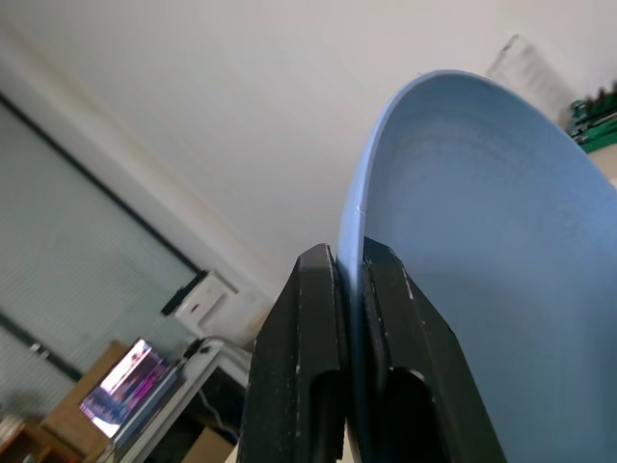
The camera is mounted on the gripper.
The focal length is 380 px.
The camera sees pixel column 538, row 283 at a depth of 6.7 inches.
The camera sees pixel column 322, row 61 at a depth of 30.4 inches.
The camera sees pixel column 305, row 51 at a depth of 30.5 inches.
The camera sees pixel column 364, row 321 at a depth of 2.7 inches.
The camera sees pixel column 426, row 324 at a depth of 2.5 inches.
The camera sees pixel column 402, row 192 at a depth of 5.1 inches.
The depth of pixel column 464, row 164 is 6.3 inches.
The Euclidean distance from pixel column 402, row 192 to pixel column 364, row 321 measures 2.8 inches.
